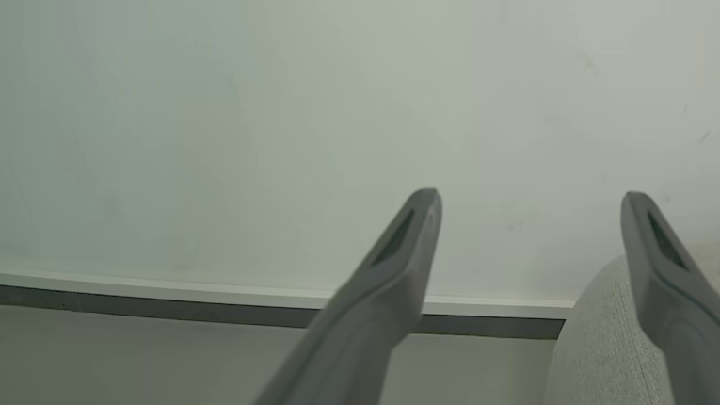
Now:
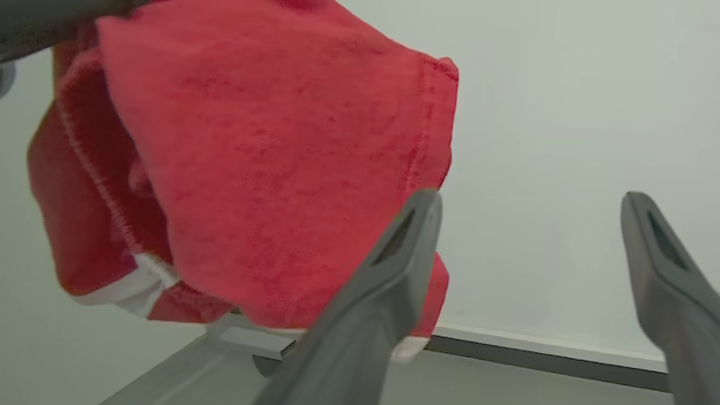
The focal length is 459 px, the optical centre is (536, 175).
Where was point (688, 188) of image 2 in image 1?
[460, 99]
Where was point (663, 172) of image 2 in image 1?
[429, 77]
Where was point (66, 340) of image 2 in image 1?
out of view
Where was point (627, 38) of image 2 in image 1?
out of view
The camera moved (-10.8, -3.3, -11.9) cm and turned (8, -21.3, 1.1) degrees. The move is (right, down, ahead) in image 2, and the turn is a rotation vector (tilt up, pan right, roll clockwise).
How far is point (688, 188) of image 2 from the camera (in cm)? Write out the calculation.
Match in image 1: (460, 99)
Lens distortion: small
Without the rotation = (460, 99) rotated by (-8, 21.3, -1.1) degrees = (632, 164)
Shift in x = 632 - 688 = -56 px
Pixels from centre = 632 - 536 = 96 px
Depth = (focal length * move right - pixels from centre * move ahead) / shift = (459 * (-10.8) - 96 * (-11.9)) / (-56) = (-4957.2 - (-1142.4)) / (-56) = -3814.8 / (-56) = 68.1 cm
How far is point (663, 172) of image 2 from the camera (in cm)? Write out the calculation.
Match in image 1: (429, 77)
Lens distortion: small
Without the rotation = (429, 77) rotated by (-8, 21.3, -1.1) degrees = (601, 145)
Shift in x = 601 - 663 = -62 px
Pixels from centre = 601 - 536 = 65 px
Depth = (focal length * move right - pixels from centre * move ahead) / shift = (459 * (-10.8) - 65 * (-11.9)) / (-62) = (-4957.2 - (-773.5)) / (-62) = -4183.7 / (-62) = 67.5 cm
